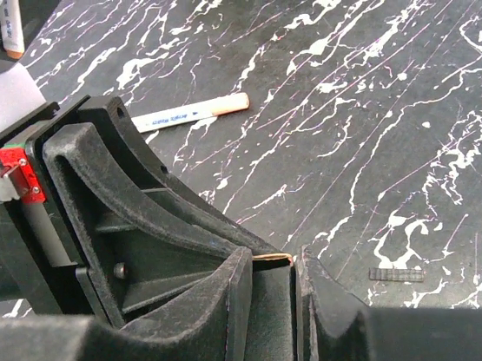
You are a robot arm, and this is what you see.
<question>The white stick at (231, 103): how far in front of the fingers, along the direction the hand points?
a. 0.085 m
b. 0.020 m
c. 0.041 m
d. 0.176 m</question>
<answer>d.</answer>
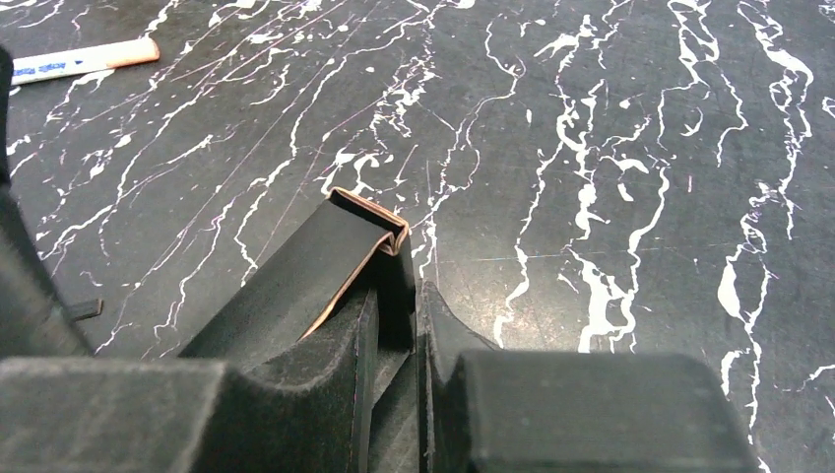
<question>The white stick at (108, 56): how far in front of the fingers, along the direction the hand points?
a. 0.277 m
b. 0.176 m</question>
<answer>b.</answer>
